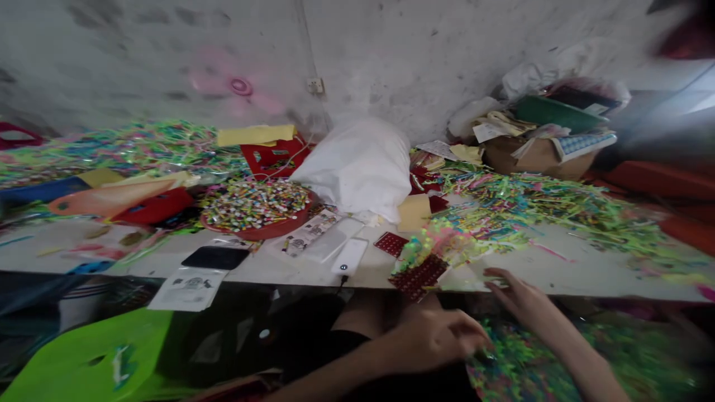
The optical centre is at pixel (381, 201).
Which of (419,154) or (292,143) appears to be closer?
(292,143)

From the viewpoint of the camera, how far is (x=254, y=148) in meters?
0.817

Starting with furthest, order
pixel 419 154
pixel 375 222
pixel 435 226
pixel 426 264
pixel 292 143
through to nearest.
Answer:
pixel 419 154
pixel 292 143
pixel 375 222
pixel 426 264
pixel 435 226

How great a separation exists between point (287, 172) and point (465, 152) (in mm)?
1088

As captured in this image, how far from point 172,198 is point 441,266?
1054 millimetres

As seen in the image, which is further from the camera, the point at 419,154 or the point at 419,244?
the point at 419,154

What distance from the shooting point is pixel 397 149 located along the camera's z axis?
0.800 meters

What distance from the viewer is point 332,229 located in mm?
669

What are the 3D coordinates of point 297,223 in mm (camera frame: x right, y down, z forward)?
(-295, 103, 619)

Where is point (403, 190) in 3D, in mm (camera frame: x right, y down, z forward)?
(91, -55, 704)

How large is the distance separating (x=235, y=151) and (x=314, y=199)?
39.28 inches

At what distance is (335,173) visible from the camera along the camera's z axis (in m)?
0.630

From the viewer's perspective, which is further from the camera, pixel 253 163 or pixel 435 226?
pixel 253 163

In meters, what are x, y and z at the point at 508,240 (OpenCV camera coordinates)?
(0.455, 0.185, 0.632)

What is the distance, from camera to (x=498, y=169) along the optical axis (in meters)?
0.999

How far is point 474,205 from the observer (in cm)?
84.1

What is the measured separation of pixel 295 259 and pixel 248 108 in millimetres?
1346

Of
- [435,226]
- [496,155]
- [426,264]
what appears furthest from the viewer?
[496,155]

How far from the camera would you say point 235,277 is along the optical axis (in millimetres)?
498

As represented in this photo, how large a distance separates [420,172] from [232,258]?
3.085 ft

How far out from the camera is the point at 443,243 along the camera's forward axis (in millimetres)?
510

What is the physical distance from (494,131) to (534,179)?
356mm

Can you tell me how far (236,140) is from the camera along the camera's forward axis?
0.728m
